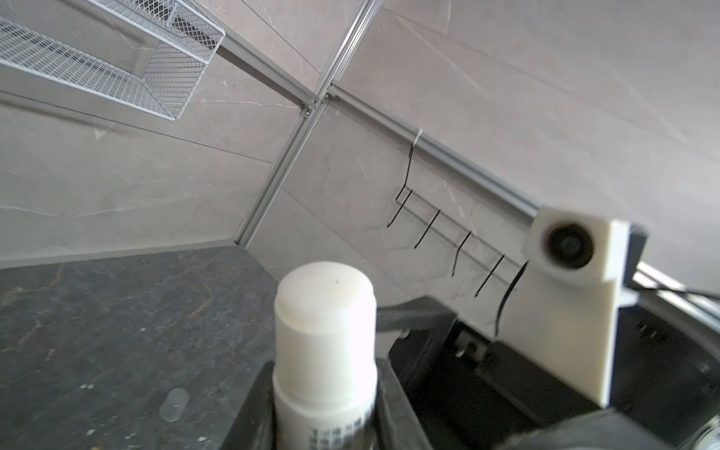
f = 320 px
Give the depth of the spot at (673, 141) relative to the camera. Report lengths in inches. ~23.5 inches
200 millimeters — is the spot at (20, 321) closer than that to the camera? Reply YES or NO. NO
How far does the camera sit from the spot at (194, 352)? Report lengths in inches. ~19.0 inches
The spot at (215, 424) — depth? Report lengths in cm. ~41.9 centimeters
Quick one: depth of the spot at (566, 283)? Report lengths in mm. ~160 millimeters
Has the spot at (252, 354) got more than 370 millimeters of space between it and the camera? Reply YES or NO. YES
